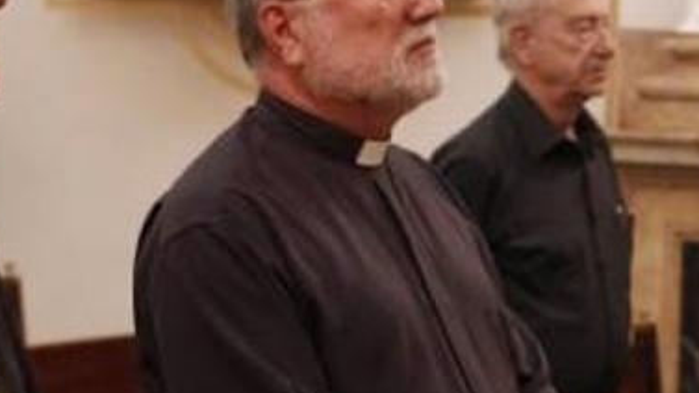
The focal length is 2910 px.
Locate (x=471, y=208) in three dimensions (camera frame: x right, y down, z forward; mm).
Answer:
(260, 26, 6178)

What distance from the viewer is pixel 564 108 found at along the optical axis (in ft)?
20.9

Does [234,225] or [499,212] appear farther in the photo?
[499,212]

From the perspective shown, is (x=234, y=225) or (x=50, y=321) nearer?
(x=234, y=225)

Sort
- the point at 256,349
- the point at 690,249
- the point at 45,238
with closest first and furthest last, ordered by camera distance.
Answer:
the point at 256,349 → the point at 690,249 → the point at 45,238

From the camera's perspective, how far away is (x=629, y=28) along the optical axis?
318 inches

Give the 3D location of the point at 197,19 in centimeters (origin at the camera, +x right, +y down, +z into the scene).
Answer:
(-47, -55, 905)

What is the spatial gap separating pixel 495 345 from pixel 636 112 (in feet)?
13.9

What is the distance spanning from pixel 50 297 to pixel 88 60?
78 cm

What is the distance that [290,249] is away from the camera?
11.8 feet

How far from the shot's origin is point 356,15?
3.75 metres

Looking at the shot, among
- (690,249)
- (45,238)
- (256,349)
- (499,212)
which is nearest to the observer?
(256,349)

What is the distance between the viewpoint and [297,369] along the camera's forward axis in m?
3.54

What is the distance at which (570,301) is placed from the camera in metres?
6.17

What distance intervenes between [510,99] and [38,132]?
10.9 feet

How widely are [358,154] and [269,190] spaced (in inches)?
6.4

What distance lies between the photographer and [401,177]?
3.86 metres

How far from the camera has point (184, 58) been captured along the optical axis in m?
9.07

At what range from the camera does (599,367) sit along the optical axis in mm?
6151

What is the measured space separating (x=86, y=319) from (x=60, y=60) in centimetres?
83

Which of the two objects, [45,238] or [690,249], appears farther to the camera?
[45,238]

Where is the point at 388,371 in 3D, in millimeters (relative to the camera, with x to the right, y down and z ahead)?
(48, 215, 3576)

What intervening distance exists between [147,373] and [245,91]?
5.22 metres
